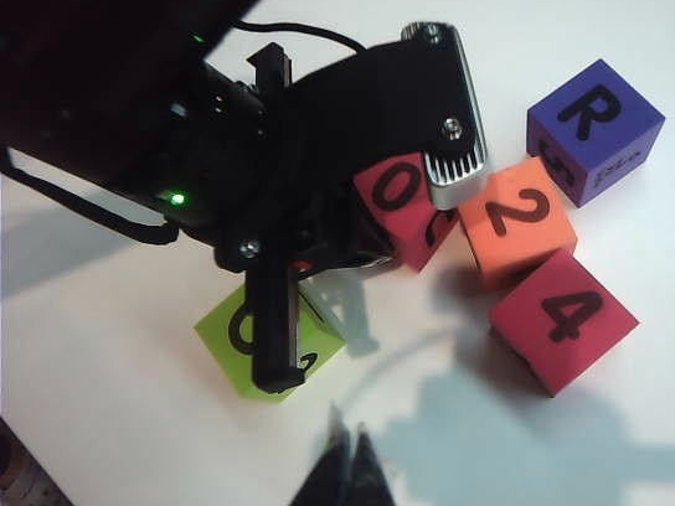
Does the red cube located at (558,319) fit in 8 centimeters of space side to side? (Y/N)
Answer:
Y
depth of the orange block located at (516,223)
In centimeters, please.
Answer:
29.1 centimeters
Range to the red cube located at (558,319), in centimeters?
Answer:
27.2 centimeters
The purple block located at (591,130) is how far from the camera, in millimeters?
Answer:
300 millimeters
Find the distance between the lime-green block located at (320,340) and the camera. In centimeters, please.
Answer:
30.4 centimeters
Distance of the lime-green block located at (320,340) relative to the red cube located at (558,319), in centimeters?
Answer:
12.5 centimeters
